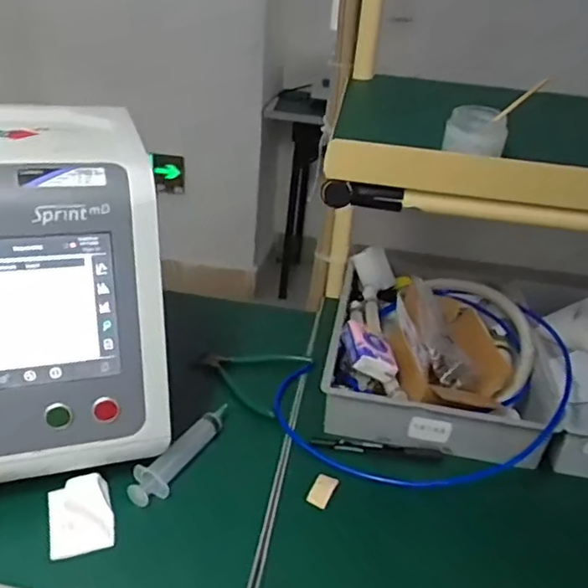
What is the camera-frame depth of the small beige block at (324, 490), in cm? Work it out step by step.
Opposite edges: (330, 476), (314, 506)
Physical span parallel to the image plane ≈ 3.4 cm
Apparent span = √((330 - 314)² + (506 - 476)²) = 34 px
Focal length ≈ 600 px
Distance from the camera = focal length · physical span / apparent span = 600 · 3.4 / 34 = 60.0 cm
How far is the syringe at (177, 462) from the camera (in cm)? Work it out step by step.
Opposite edges: (128, 497), (222, 427)
Physical span parallel to the image plane ≈ 11.9 cm
Apparent span = √((222 - 128)² + (497 - 427)²) = 117 px
Distance from the camera = focal length · physical span / apparent span = 600 · 11.9 / 117 = 61.0 cm
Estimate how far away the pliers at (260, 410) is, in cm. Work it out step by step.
Opposite edges: (203, 362), (311, 362)
Physical span parallel to the image plane ≈ 13.3 cm
Apparent span = 311 - 203 = 108 px
Distance from the camera = focal length · physical span / apparent span = 600 · 13.3 / 108 = 73.9 cm
